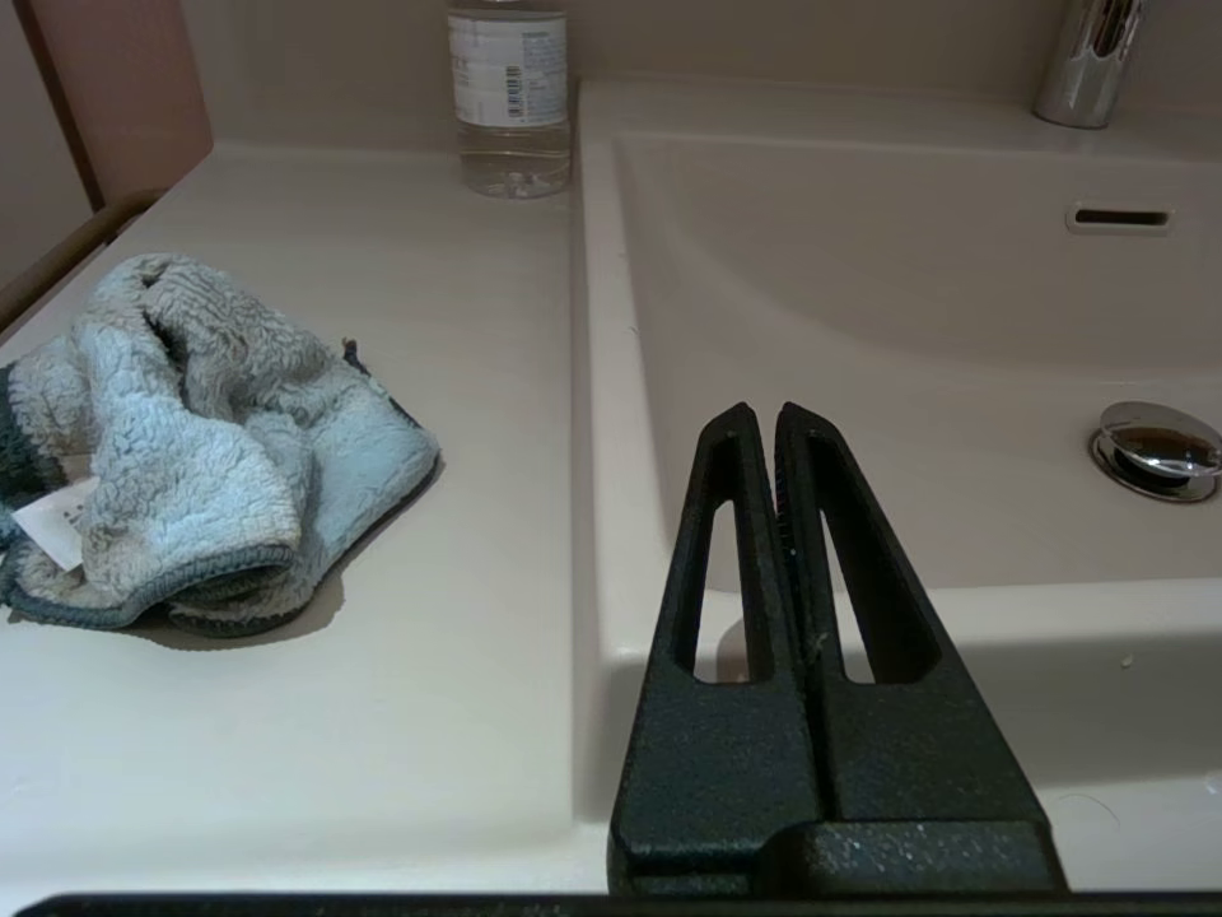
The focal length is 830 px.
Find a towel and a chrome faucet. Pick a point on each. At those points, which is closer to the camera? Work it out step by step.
Towel: pixel (253, 450), depth ≈ 21.4 cm
Chrome faucet: pixel (1074, 55), depth ≈ 48.7 cm
Depths: 21.4 < 48.7
Closer: towel
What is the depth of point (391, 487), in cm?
25.5
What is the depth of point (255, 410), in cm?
24.3
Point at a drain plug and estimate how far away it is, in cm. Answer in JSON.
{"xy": [1158, 450], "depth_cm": 41.1}
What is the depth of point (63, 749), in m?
0.196
